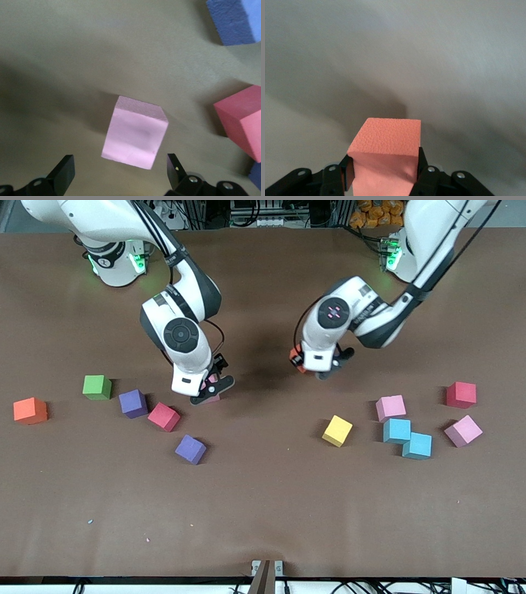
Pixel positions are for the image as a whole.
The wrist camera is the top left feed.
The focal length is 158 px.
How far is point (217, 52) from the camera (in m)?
0.203
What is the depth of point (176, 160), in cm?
13.3
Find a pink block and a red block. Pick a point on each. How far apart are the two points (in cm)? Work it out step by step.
Pink block: pixel (135, 137), depth ~ 17.0 cm
Red block: pixel (241, 122), depth ~ 16.7 cm
Difference across the image ~ 11.4 cm
Depth difference = 17.0 - 16.7 = 0.3 cm
Total distance = sqrt(difference across the image**2 + depth difference**2) = sqrt(11.4**2 + 0.3**2) = 11.4 cm
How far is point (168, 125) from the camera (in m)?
0.230
